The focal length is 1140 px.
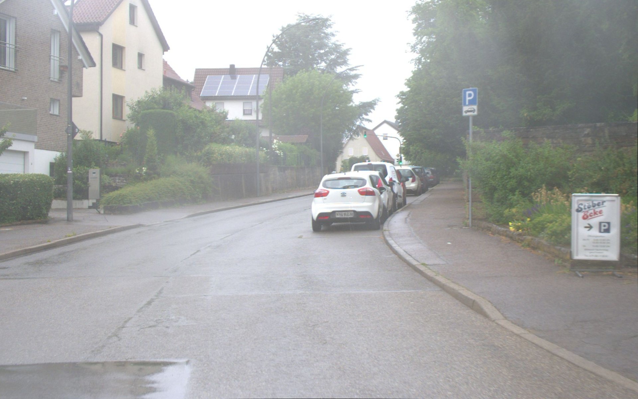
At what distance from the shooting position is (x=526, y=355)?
31.0 feet

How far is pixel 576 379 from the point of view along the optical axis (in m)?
8.50

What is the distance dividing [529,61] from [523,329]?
1793 centimetres

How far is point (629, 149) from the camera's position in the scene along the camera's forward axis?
75.7 ft

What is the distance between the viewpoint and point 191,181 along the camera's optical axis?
4939 cm

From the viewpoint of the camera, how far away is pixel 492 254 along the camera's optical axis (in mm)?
18545

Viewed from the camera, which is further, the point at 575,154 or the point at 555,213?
the point at 575,154

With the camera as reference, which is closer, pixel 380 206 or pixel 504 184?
pixel 504 184

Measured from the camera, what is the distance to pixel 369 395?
791cm

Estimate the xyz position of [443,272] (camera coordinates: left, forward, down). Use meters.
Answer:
(-1.77, 15.96, 1.08)

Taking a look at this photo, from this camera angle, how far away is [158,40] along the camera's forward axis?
2669 inches

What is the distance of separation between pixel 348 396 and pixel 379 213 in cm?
2067

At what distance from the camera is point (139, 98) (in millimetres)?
65336

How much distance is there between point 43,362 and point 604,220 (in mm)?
8445

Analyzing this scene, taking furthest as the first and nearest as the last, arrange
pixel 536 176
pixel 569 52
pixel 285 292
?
1. pixel 569 52
2. pixel 536 176
3. pixel 285 292

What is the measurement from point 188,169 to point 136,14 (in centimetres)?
1706

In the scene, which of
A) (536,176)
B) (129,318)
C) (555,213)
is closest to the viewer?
(129,318)

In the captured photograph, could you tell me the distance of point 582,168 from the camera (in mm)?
23417

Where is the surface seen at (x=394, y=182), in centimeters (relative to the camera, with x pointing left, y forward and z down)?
(-230, 3370, -38)

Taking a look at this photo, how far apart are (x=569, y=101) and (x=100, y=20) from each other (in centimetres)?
3853

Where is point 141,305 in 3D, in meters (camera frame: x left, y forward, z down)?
(2.08, 13.48, 1.29)

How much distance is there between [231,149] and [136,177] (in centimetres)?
745
